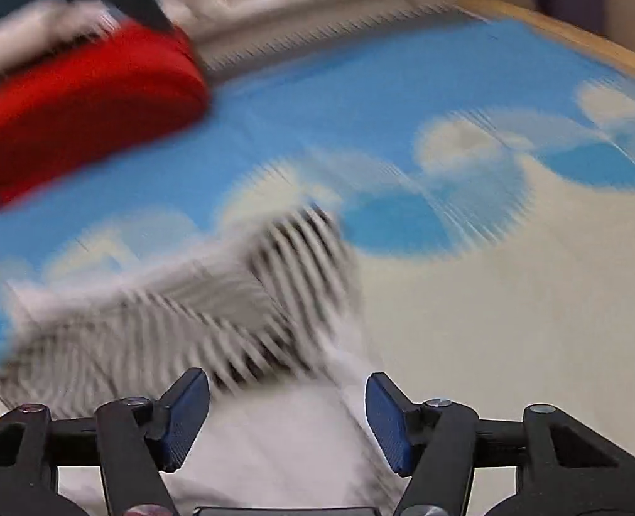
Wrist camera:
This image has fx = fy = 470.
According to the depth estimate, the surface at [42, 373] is 0.429 m from the camera.
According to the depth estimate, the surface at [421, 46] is 1.042 m from the camera.
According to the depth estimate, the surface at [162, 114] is 0.940 m from the camera.
